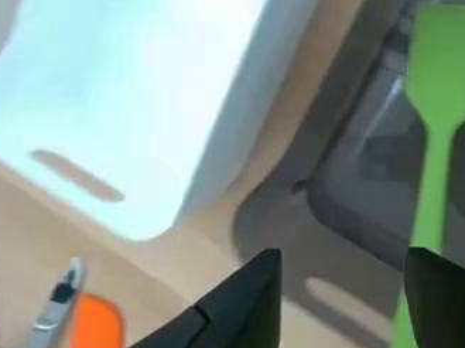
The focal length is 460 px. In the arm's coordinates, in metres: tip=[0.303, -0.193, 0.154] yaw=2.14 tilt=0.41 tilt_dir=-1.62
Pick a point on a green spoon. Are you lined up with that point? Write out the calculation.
Green spoon: pixel (451, 53)
Going straight down, the gripper lands at: (412, 190)
Error right in the image ≈ 0.019 m
Error up in the image ≈ 0.072 m
Image right, in the arm's axes = (cos(yaw), sin(yaw)) = (cos(2.14), sin(2.14)) = (-0.539, 0.842)
Image up, in the arm's axes = (-sin(yaw), cos(yaw)) = (-0.842, -0.539)
Move = error right × image right + error up × image up = 0.019 × (-0.539, 0.842) + 0.072 × (-0.842, -0.539) = (-0.071, -0.023) m
Target = tip + move = (0.303, -0.193) + (-0.071, -0.023) = (0.232, -0.216) m
Distance to move = √((-0.071)² + (-0.023)²) = 0.075 m
Lined up (within 0.02 m)? 0.075 ≥ 0.02, so no
